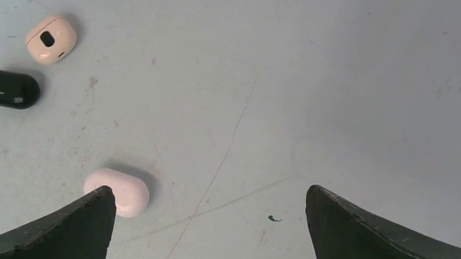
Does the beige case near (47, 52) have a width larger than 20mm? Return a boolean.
True
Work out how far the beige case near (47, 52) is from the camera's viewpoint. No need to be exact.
Around 358mm.
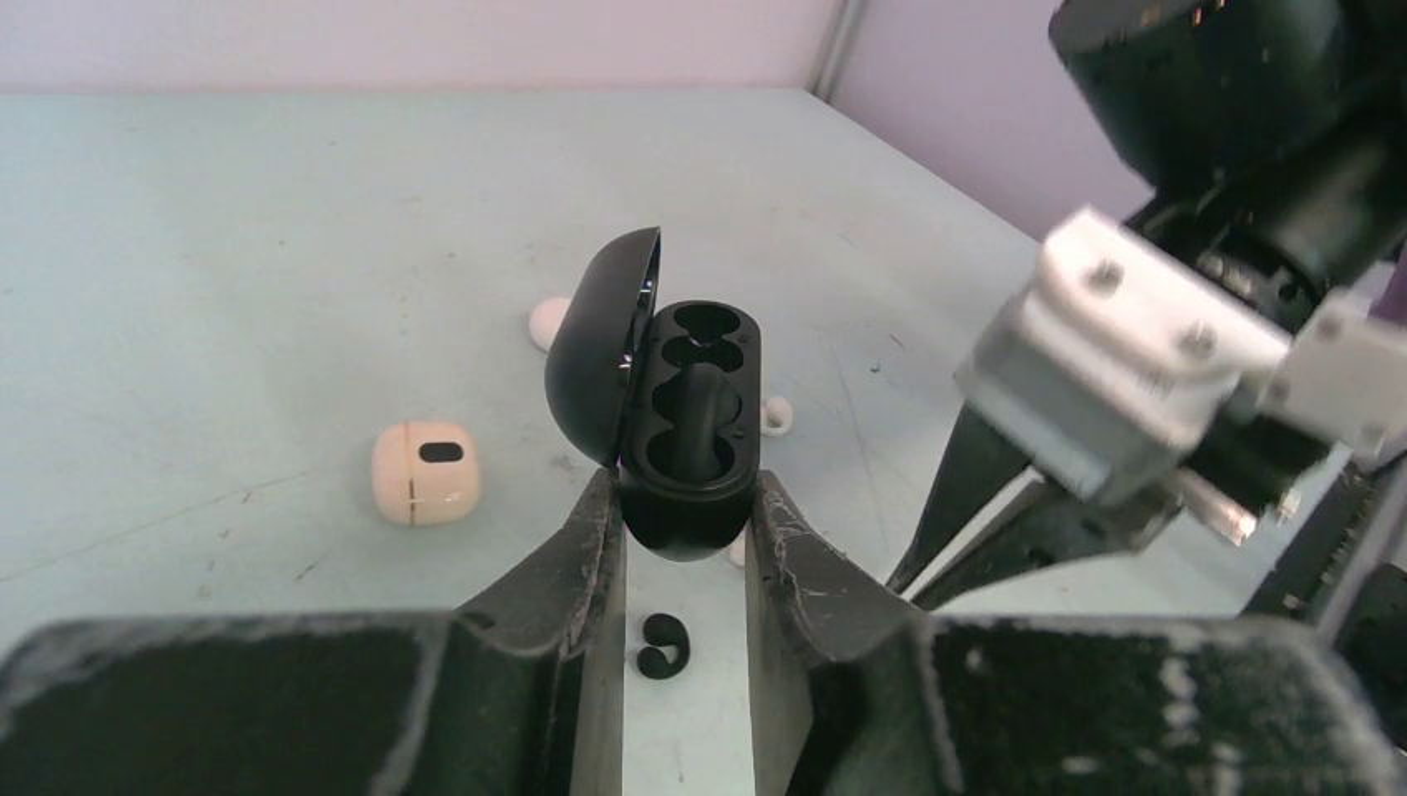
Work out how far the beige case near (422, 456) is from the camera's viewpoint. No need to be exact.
Around 312mm.
